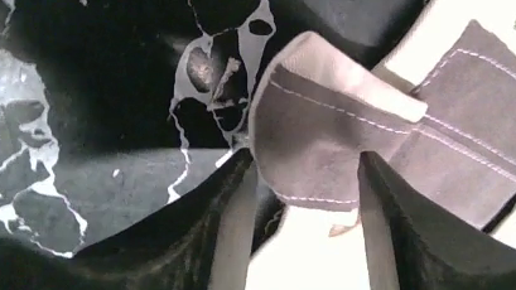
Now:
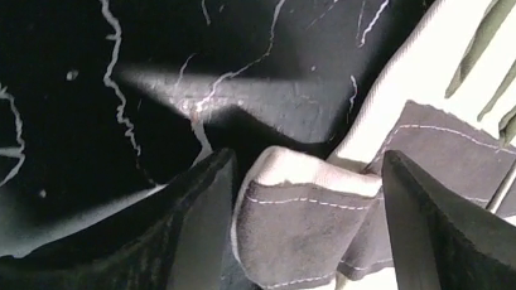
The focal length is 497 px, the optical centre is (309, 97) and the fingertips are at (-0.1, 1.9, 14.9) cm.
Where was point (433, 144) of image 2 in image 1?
[489, 84]
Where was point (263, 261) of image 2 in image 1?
[281, 163]
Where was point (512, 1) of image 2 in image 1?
out of view
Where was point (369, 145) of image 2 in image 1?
[420, 63]
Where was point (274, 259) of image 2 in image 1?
[294, 164]
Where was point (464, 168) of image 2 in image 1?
out of view
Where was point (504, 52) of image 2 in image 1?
out of view
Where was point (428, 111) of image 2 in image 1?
[491, 40]
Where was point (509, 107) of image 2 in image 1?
out of view
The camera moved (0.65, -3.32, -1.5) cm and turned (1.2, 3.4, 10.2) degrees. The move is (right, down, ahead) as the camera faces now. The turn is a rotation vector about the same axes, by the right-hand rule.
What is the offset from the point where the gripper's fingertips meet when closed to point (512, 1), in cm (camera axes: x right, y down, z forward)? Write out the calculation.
Same point in image 1: out of view, so can't triangulate
Depth by eye: about 17.9 cm
Right of the camera = (x - centre x) * depth / focal length = (512 - 309) * 17.9 / 497 = 7.3 cm
Down from the camera = (y - centre y) * depth / focal length = (1 - 97) * 17.9 / 497 = -3.5 cm
Offset = (right, down, depth) - fingertips = (7.3, -3.5, 17.9) - (-0.1, 1.9, 14.9) = (7.4, -5.4, 3.0) cm
Between the fingers? no
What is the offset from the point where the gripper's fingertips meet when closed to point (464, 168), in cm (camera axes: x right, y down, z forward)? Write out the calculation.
Same point in image 1: out of view, so can't triangulate
Depth by eye: about 23.1 cm
Right of the camera = (x - centre x) * depth / focal length = (464 - 309) * 23.1 / 497 = 7.2 cm
Down from the camera = (y - centre y) * depth / focal length = (168 - 97) * 23.1 / 497 = 3.3 cm
Offset = (right, down, depth) - fingertips = (7.2, 3.3, 23.1) - (-0.1, 1.9, 14.9) = (7.3, 1.4, 8.2) cm
Between the fingers? no
